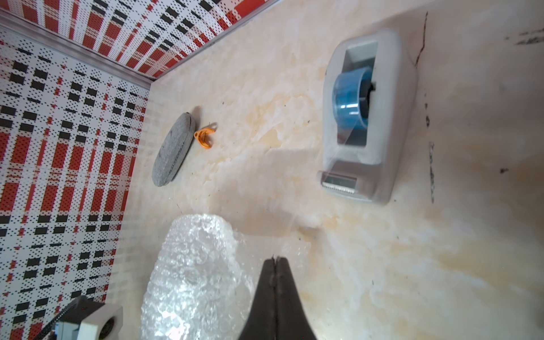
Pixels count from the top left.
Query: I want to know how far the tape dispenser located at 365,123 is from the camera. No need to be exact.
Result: 13 cm
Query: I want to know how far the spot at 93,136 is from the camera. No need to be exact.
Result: 61 cm
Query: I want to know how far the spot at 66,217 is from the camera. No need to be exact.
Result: 58 cm
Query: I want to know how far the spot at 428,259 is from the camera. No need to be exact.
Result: 13 cm
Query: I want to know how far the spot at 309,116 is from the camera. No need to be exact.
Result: 22 cm
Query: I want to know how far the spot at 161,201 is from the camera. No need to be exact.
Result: 44 cm
